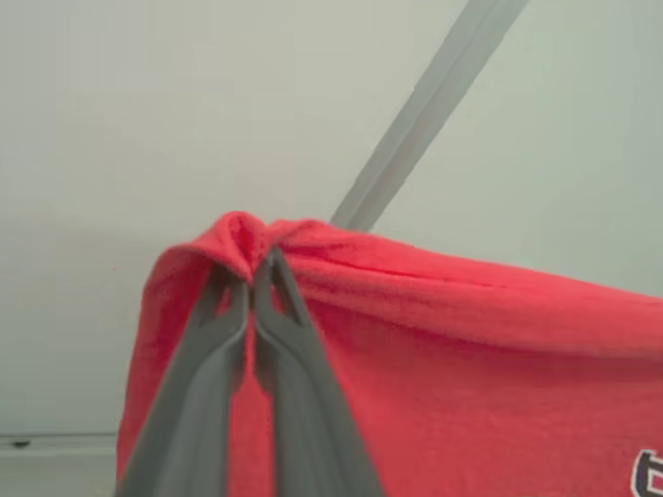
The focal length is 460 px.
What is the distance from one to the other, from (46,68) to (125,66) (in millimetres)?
55

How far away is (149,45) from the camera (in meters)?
0.307

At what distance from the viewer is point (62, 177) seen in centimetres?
34.0

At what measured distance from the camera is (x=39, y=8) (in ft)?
0.844

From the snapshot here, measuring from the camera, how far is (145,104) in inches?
13.15

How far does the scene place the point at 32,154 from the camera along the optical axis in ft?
1.035

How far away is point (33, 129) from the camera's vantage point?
0.304 metres

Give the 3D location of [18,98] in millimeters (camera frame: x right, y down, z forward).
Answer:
(-222, -108, 285)

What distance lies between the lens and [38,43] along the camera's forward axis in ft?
0.884

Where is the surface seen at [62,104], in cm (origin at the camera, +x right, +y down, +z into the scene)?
(-19.8, -10.8, 30.3)

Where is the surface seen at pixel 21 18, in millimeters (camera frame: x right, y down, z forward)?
(-198, -151, 255)

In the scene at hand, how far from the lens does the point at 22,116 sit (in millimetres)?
294

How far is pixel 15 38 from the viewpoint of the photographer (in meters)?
0.261
